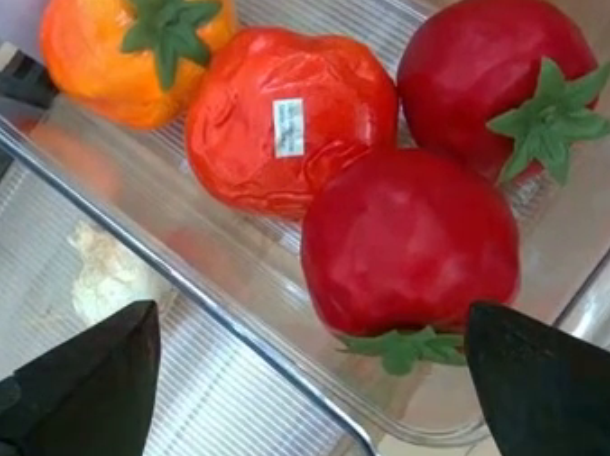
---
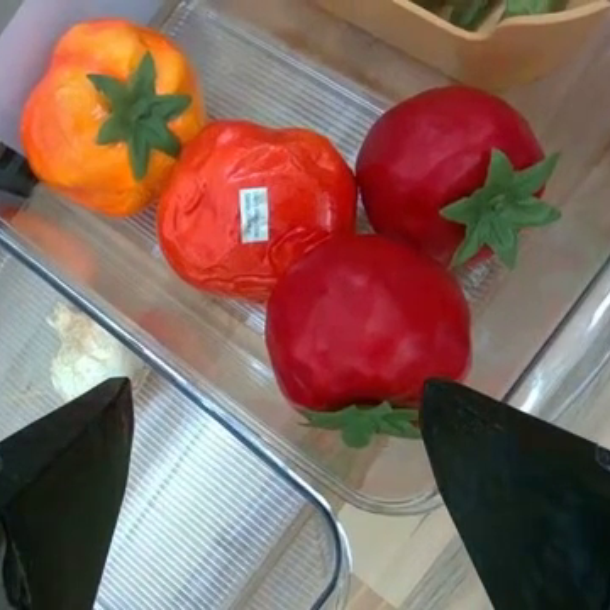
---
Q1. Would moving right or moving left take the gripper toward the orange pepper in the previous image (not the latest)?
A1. Left.

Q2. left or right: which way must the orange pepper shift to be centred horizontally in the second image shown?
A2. Right.

